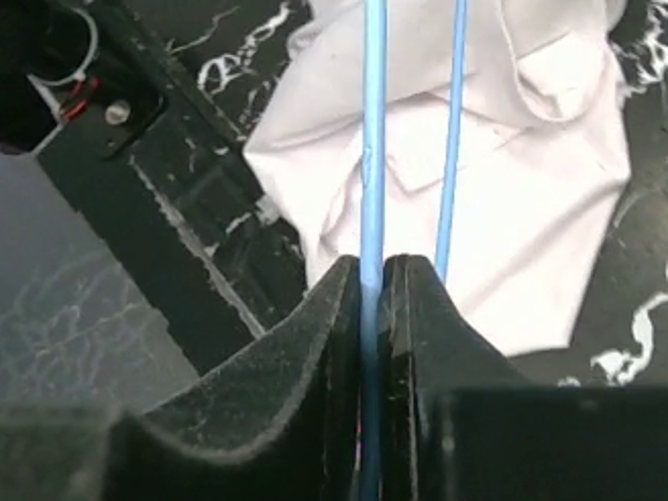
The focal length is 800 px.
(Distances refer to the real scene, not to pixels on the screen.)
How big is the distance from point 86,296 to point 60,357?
4.8 centimetres

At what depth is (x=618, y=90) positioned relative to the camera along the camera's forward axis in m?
0.486

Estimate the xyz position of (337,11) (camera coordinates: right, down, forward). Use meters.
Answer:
(0.002, -0.165, 0.543)

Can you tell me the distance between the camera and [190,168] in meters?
0.605

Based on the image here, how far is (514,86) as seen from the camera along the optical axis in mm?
452

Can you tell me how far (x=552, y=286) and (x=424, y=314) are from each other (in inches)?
15.39

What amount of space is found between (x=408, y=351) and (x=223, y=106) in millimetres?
529

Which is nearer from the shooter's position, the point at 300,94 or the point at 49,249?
the point at 300,94

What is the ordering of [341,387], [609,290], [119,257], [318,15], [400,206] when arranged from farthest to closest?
1. [119,257]
2. [318,15]
3. [400,206]
4. [609,290]
5. [341,387]

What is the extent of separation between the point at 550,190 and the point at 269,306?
0.208m

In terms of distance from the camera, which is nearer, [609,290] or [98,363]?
[609,290]

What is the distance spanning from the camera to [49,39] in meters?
0.584

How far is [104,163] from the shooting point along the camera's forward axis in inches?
24.87

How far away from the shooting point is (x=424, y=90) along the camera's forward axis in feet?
1.624

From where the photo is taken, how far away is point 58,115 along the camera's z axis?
65.3cm

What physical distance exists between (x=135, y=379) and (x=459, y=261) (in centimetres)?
25.2

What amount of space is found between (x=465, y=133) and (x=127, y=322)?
11.09 inches

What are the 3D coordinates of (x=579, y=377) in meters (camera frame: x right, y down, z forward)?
(0.148, 0.076, 0.477)

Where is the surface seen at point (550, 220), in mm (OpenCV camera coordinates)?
(131, -18, 474)

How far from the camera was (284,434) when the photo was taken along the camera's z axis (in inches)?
2.69

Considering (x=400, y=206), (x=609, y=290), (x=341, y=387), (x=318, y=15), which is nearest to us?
(x=341, y=387)

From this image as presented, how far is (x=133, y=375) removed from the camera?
23.40 inches

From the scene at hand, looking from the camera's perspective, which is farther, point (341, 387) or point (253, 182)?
point (253, 182)
